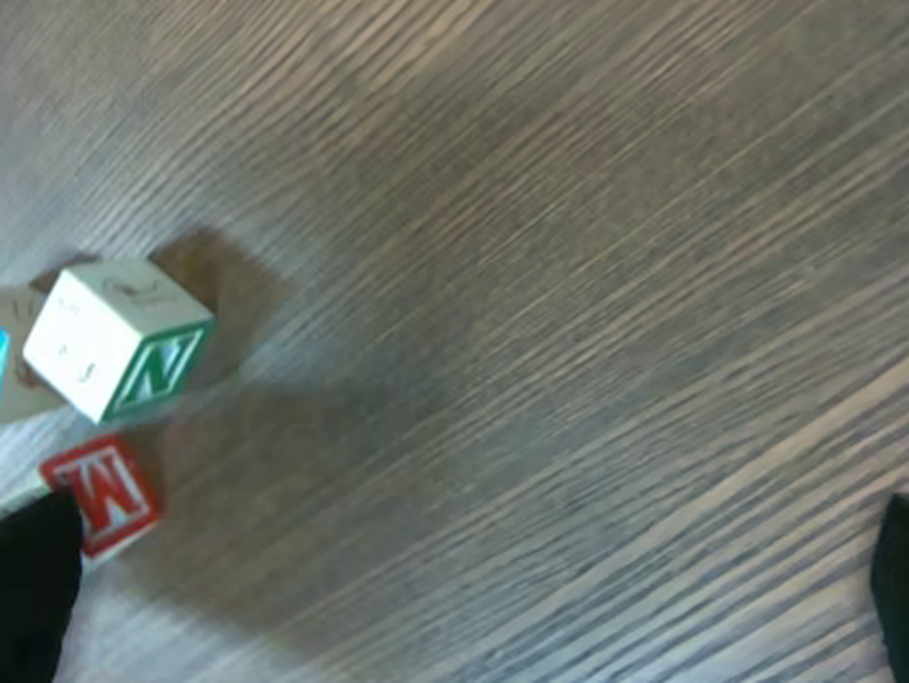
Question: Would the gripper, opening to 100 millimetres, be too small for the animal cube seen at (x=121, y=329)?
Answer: no

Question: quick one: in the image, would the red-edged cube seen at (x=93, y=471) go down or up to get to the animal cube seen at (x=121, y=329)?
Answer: up

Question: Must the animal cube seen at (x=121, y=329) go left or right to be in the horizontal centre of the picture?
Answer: right

